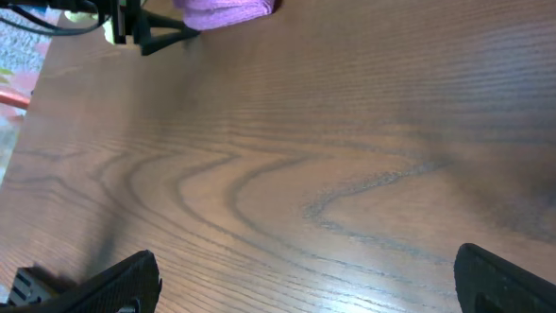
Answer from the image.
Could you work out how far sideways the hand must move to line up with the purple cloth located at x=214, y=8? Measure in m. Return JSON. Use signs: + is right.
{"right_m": -0.100}

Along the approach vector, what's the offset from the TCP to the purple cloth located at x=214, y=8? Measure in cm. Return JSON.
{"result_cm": 31.9}

